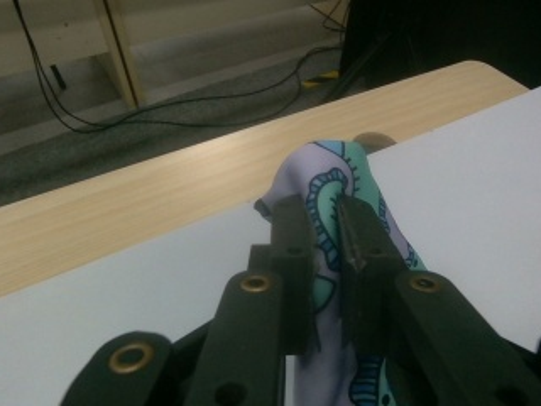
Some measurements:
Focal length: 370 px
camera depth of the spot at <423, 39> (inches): 49
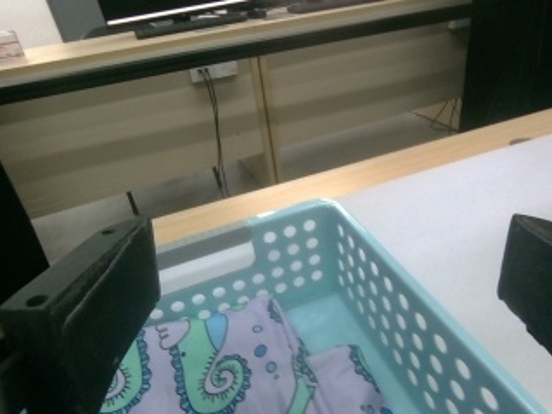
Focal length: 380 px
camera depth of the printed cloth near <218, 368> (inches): 9
